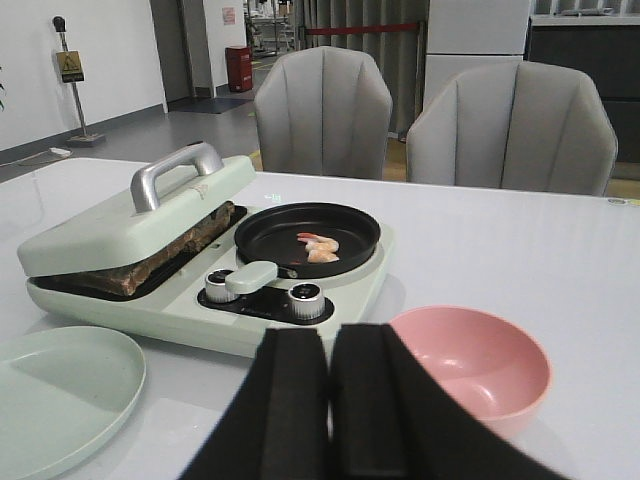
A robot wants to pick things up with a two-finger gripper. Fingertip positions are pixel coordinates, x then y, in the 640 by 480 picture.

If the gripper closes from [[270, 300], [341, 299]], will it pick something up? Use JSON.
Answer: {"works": false, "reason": "blocked"}

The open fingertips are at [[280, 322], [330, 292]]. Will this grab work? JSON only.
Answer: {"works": true}

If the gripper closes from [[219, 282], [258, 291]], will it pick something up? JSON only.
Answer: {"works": false, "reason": "finger_hits_object"}

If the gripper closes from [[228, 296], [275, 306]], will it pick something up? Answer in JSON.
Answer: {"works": true}

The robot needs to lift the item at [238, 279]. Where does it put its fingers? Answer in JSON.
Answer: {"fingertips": [[219, 321], [279, 276]]}

